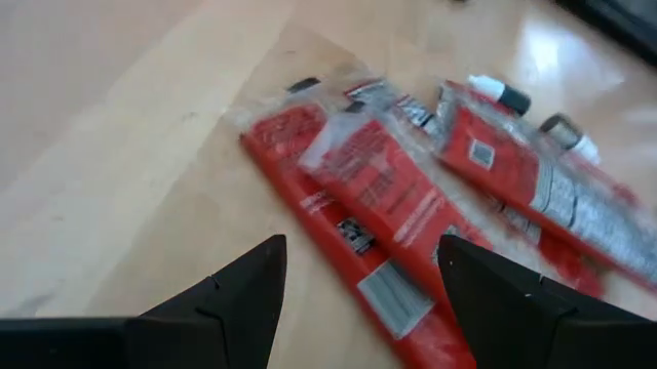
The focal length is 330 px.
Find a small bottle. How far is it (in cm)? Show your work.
Position in the image: (485, 85)
Edge pixels: (470, 75), (528, 108)
Apparent size = √((528 − 470)² + (108 − 75)²) = 67 px
Physical size ≈ 4.9 cm
Distance = focal length × physical size ÷ apparent size = 330 × 4.9 ÷ 67 = 24.1 cm
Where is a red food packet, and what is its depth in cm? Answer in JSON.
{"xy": [356, 160], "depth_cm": 15.1}
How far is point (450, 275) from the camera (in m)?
0.098
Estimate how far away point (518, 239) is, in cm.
16.8
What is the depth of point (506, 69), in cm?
28.4
